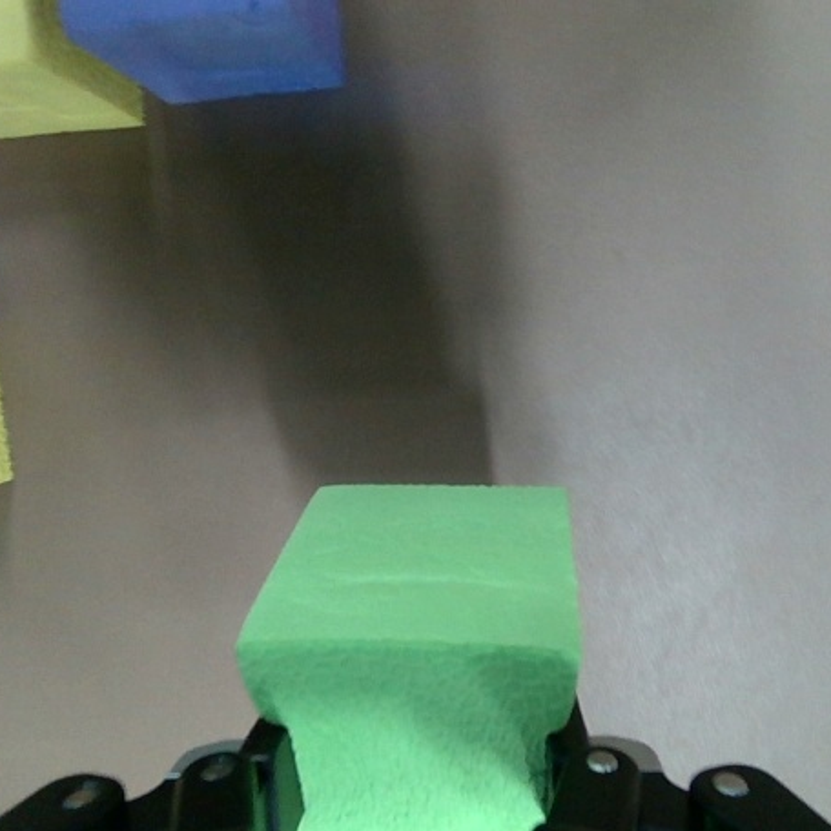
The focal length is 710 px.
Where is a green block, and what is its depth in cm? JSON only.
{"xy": [410, 633], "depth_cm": 12.0}
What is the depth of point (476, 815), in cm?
13.2
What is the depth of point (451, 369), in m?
0.25
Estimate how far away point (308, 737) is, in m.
0.13
